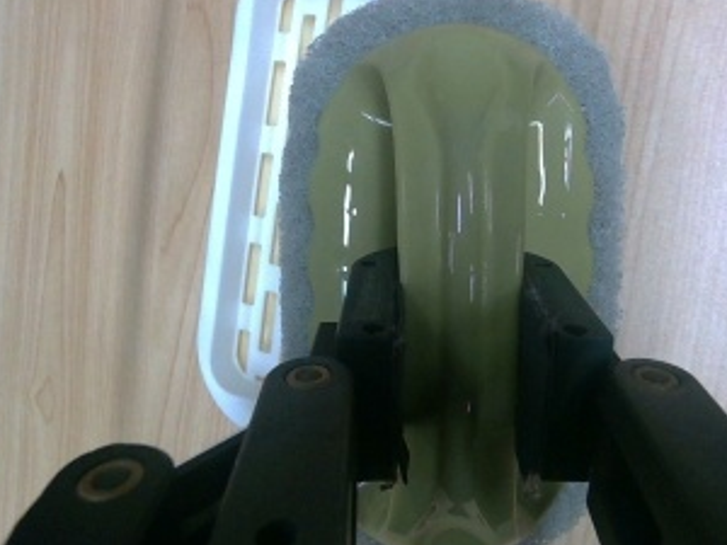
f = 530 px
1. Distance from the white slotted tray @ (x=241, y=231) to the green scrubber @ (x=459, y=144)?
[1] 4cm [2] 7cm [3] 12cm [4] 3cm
3
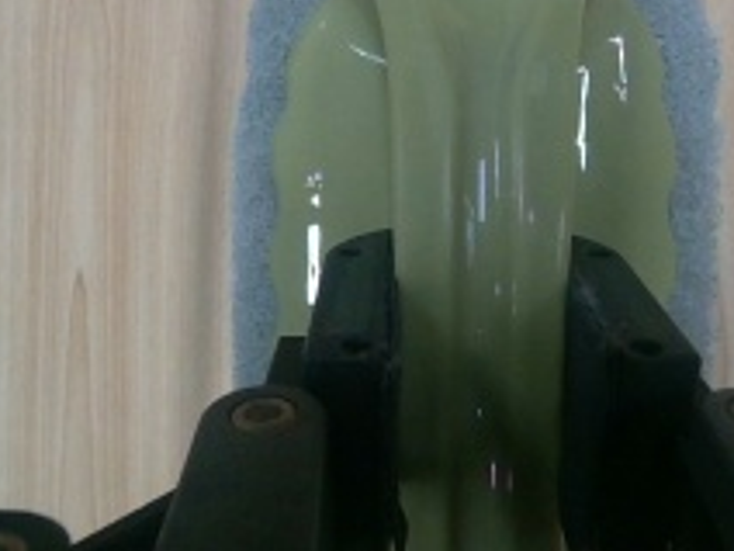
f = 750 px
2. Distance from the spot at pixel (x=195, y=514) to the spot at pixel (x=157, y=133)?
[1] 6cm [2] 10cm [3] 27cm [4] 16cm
4
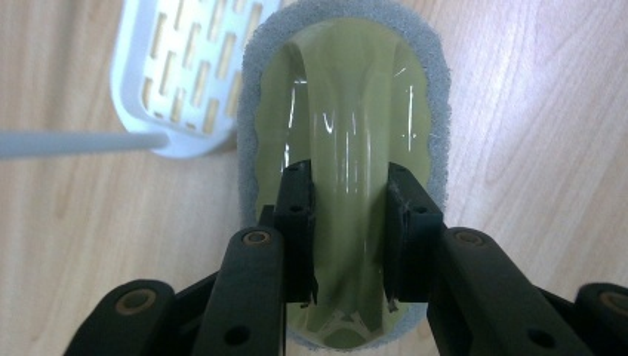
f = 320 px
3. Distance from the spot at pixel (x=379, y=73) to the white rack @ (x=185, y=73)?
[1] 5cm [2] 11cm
2
